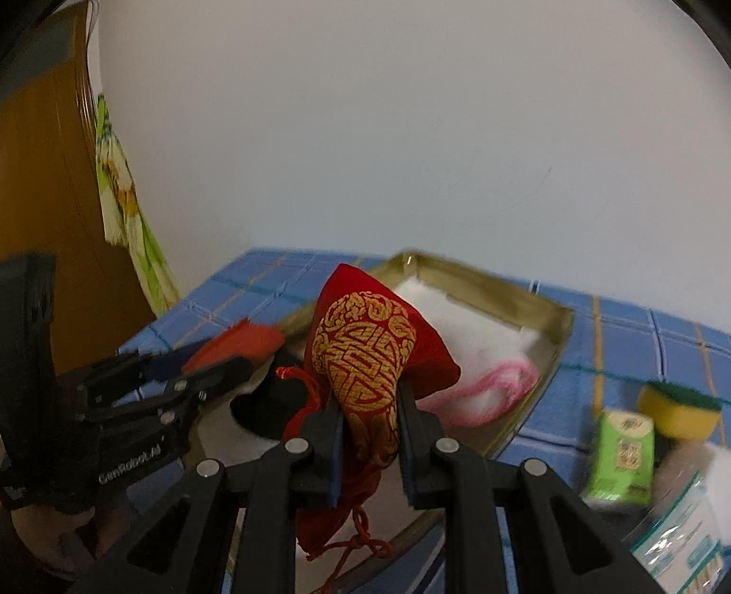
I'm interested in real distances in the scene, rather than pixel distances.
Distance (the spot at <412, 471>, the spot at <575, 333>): 0.247 m
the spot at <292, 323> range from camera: 0.261 m
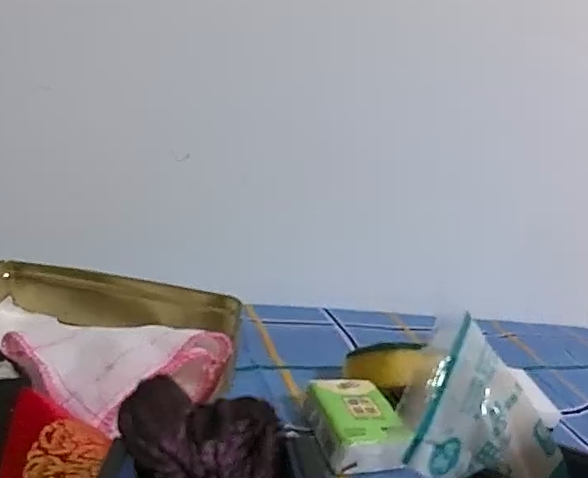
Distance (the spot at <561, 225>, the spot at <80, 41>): 0.595 m
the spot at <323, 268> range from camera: 0.500 m
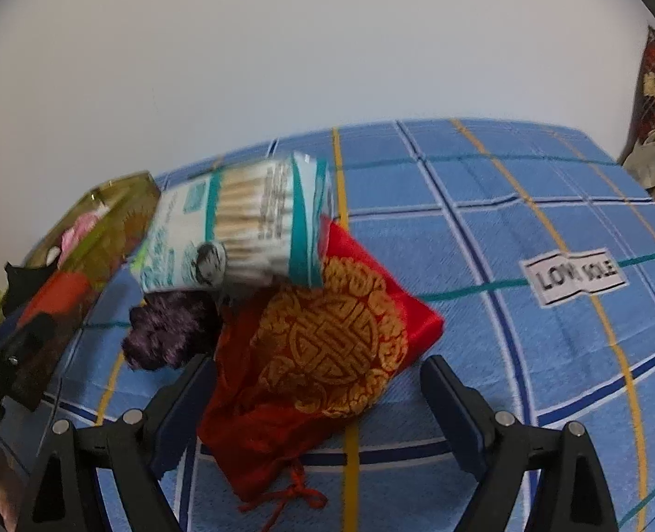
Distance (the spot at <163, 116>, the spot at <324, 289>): 0.369 m
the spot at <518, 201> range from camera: 0.190 m
